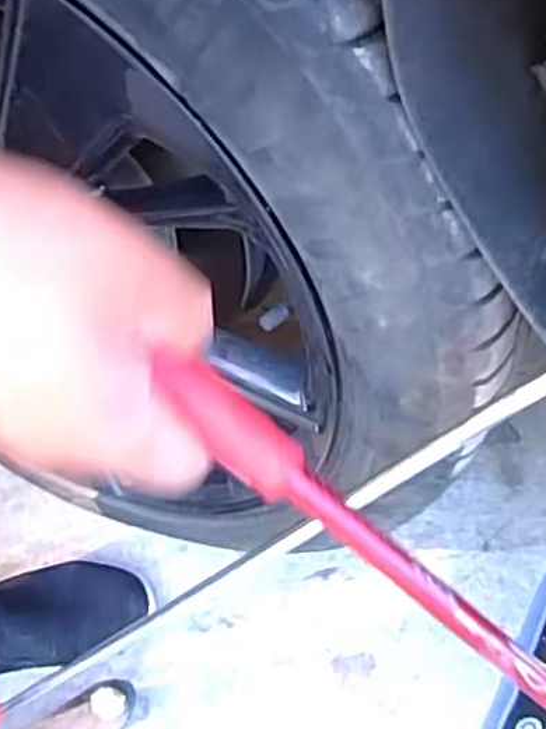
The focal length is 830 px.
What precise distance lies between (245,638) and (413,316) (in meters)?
0.476

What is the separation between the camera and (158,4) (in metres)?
0.352

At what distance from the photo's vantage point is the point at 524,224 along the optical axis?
40.1cm

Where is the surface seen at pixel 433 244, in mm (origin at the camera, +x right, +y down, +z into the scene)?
(78, -58, 402)

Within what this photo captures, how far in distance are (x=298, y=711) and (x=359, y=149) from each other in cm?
57.1

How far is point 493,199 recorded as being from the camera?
1.284ft

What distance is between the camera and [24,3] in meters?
0.394

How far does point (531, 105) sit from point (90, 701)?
0.574 meters

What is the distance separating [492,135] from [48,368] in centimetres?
25.4

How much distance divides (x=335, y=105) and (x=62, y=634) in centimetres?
56.2

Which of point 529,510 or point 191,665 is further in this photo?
point 529,510

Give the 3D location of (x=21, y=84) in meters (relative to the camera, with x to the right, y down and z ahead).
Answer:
(-0.131, -0.145, 0.432)

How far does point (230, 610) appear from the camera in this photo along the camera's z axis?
0.807 metres

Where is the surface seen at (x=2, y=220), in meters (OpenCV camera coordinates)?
(-0.064, -0.034, 0.196)

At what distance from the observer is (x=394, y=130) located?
0.369 m

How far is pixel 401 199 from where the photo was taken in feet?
1.272

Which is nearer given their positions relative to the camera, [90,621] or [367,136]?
[367,136]

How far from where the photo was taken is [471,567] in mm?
855

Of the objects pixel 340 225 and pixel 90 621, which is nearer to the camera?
pixel 340 225

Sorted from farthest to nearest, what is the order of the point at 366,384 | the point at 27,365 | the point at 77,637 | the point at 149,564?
the point at 149,564 > the point at 77,637 > the point at 366,384 > the point at 27,365

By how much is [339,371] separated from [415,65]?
0.634 feet

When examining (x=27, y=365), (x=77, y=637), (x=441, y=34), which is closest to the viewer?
(x=27, y=365)

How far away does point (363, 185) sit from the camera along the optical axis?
38.3cm
